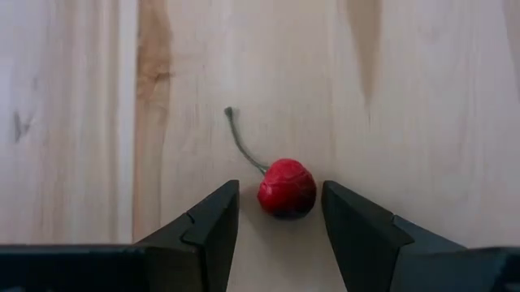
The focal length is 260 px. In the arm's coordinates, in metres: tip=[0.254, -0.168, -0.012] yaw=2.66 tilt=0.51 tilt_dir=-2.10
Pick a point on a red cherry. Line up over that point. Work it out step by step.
Red cherry: pixel (286, 186)
Spot straight below the gripper: (286, 194)
Offset right in the picture ~ -0.002 m
Offset up in the picture ~ 0.004 m
Picture right, in the arm's axes = (cos(yaw), sin(yaw)) = (cos(2.66), sin(2.66)) = (-0.886, 0.463)
Picture up, in the arm's axes = (-sin(yaw), cos(yaw)) = (-0.463, -0.886)
Move = offset right * picture right + offset up * picture up = -0.002 * (-0.886, 0.463) + 0.004 * (-0.463, -0.886) = (0.000, -0.004) m
New position = tip + move = (0.254, -0.168) + (0.000, -0.004) = (0.254, -0.172) m
Distance to move = sqrt(0.000**2 + (-0.004)**2) = 0.004 m
Lined up already (within 0.02 m)? 0.004 < 0.02, so yes
